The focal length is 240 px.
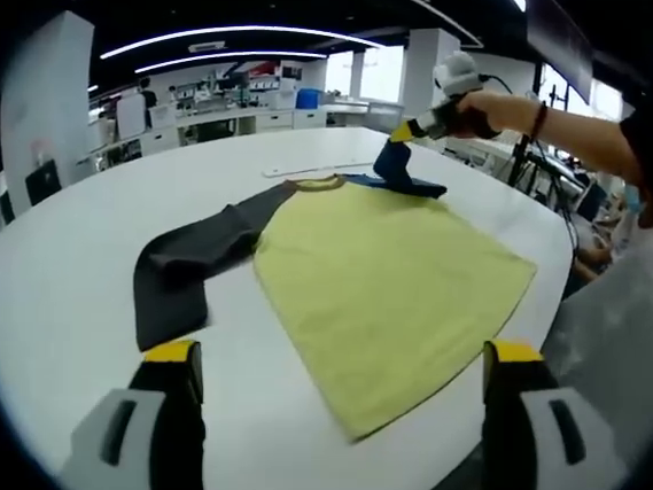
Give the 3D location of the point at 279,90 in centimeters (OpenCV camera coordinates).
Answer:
(-52.1, -163.9, 215.9)

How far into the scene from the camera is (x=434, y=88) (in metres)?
3.348

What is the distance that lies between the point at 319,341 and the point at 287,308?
1.96 inches

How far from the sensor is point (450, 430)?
5.05 inches

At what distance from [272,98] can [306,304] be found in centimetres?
268.5

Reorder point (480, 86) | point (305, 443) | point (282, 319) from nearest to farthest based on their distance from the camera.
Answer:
point (305, 443) → point (282, 319) → point (480, 86)

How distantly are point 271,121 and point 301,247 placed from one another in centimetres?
231.8

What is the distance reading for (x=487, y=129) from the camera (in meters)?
0.270

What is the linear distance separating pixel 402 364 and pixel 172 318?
0.227 meters

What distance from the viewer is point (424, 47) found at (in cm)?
310.1

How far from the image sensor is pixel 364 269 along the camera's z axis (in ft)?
0.937

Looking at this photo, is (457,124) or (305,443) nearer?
(305,443)

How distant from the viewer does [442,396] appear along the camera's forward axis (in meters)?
0.155

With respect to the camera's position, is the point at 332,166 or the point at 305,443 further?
the point at 332,166

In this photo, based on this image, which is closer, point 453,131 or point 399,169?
point 453,131

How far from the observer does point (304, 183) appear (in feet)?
1.578

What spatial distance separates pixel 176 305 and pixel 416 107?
484.5 cm

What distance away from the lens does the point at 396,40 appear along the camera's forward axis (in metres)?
3.981

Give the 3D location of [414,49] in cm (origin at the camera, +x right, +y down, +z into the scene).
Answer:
(163.0, -375.5, 328.0)

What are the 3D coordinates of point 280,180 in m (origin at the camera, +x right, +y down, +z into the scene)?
(-0.102, -0.141, 0.516)

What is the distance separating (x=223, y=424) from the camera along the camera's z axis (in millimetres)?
133

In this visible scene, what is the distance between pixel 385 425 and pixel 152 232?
1.373 feet

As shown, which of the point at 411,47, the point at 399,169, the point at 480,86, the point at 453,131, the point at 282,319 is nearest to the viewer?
the point at 282,319
